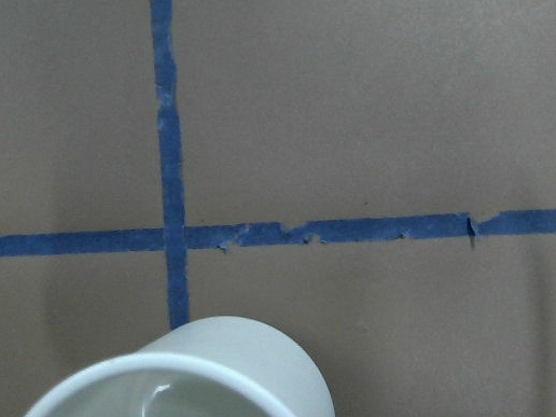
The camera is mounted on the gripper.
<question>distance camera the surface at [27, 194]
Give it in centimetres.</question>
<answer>Depth: 22.7 cm.</answer>
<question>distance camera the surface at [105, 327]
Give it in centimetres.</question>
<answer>Depth: 22.1 cm.</answer>
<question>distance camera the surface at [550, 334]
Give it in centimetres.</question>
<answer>Depth: 20.0 cm.</answer>
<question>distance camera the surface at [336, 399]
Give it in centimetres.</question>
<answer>Depth: 20.9 cm.</answer>
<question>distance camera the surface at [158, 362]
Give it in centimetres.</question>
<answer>Depth: 16.6 cm.</answer>
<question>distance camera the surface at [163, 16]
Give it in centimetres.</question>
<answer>Depth: 22.2 cm.</answer>
